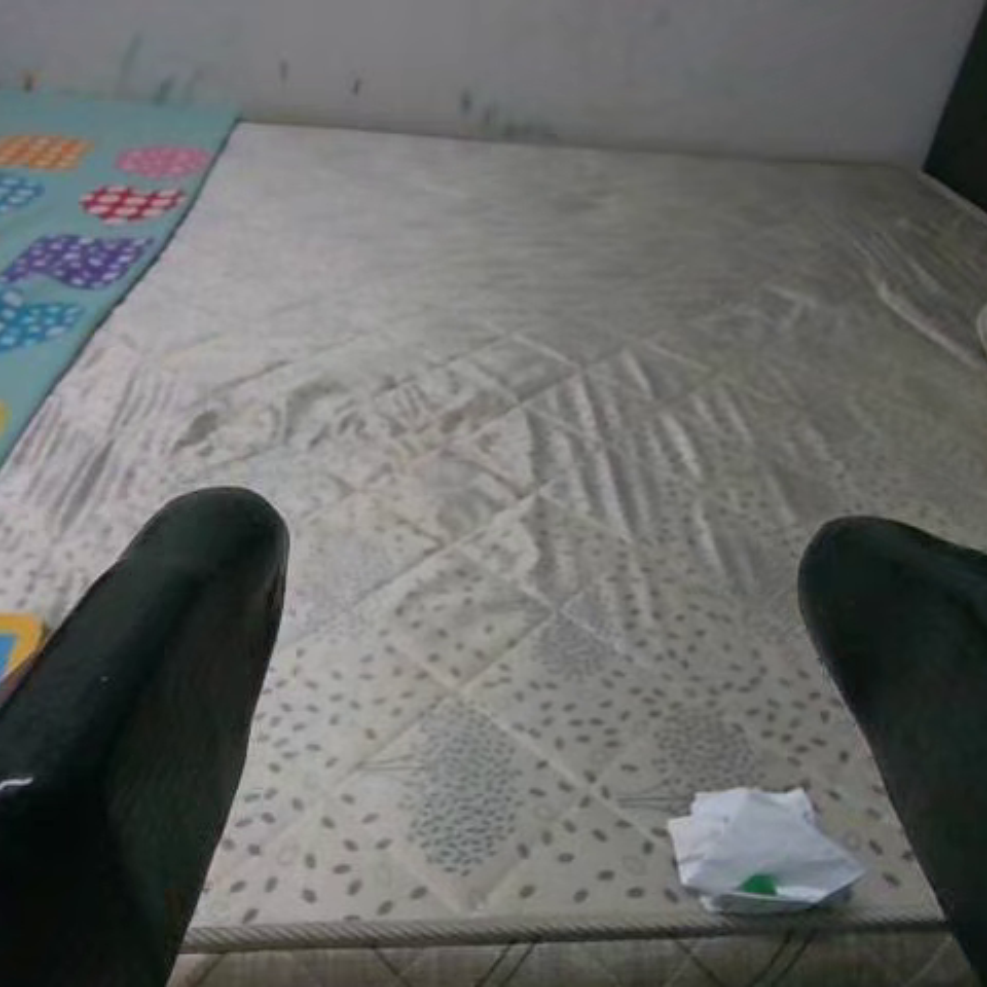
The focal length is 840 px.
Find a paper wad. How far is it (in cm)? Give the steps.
Pixel: (761, 846)
Endpoints: (675, 855), (841, 845)
Size in pixels = √((841 - 675)² + (855 - 845)²) = 166 px
Actual size ≈ 8.4 cm
Distance = focal length · actual size / size in pixels = 840 · 8.4 / 166 = 42.5 cm
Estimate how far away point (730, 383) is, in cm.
88.3
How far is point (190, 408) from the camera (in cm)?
76.2
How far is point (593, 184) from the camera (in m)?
1.376
